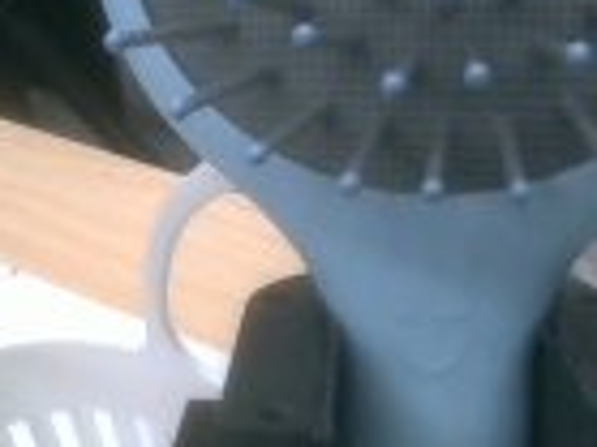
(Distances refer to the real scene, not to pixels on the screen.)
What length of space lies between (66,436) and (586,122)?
133 millimetres

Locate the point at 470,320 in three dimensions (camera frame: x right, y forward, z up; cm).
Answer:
(1.6, 8.7, -0.9)

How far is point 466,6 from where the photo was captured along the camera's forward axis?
0.271ft

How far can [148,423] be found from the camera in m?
0.178

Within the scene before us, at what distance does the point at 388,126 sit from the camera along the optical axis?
85 mm

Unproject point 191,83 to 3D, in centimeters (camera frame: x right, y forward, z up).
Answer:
(-1.0, 8.8, 1.3)

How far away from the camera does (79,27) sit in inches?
64.66

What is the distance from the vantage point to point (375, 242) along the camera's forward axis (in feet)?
0.286

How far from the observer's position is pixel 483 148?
8.4 centimetres

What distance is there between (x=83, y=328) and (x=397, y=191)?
9.98 inches

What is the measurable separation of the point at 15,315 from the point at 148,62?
26.2 cm

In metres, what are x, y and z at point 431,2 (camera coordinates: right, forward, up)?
(0.012, 0.083, 0.019)

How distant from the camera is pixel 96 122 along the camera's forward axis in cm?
161.8

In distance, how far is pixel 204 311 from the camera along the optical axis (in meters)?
0.335

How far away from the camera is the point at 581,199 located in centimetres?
8.4

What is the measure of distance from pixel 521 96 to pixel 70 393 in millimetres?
120

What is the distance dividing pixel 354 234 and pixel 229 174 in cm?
1.3
